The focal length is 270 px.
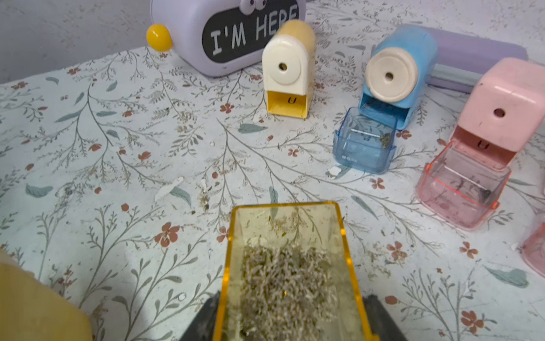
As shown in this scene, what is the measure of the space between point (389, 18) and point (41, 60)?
2.024 ft

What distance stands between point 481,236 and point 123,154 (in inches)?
13.10

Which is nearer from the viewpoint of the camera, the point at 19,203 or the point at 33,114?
the point at 19,203

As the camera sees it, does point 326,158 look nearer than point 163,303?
No

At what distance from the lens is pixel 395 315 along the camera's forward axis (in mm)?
174

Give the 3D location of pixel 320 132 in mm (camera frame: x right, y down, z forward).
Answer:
(54, -39, 297)

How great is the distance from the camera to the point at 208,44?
1.113ft

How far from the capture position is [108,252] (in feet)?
0.711

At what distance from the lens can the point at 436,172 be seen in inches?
9.78

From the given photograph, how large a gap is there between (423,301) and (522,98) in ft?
0.539

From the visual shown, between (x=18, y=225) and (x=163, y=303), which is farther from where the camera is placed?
(x=18, y=225)

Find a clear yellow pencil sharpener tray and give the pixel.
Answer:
(286, 225)

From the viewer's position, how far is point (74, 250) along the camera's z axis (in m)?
0.220

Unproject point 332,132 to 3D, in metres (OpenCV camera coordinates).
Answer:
(0.068, -0.039, 0.297)

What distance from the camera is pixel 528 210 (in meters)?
0.218

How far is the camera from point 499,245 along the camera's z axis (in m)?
0.200

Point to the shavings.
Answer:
[284,290]

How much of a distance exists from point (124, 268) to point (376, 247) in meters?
0.186

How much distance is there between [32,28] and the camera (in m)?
0.433
